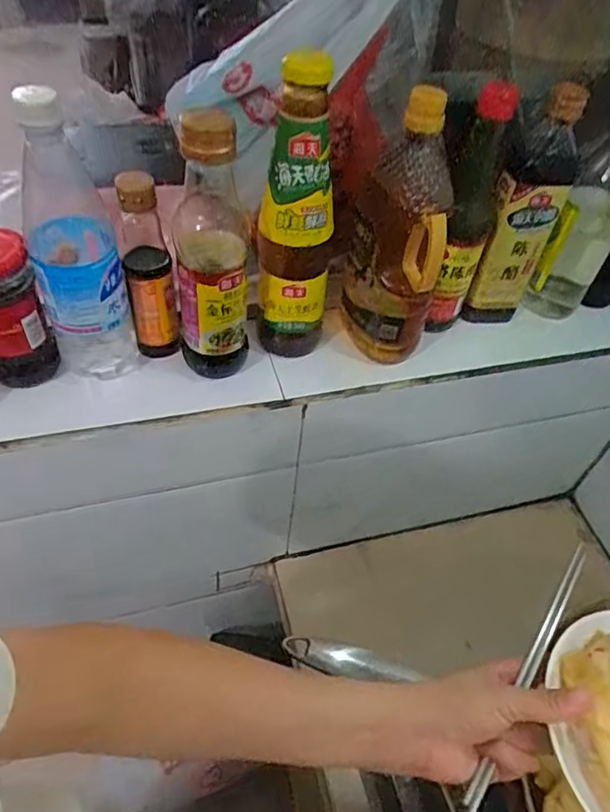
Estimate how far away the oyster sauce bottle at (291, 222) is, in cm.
50.5
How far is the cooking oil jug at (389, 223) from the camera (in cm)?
51.6
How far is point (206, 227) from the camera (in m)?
0.45
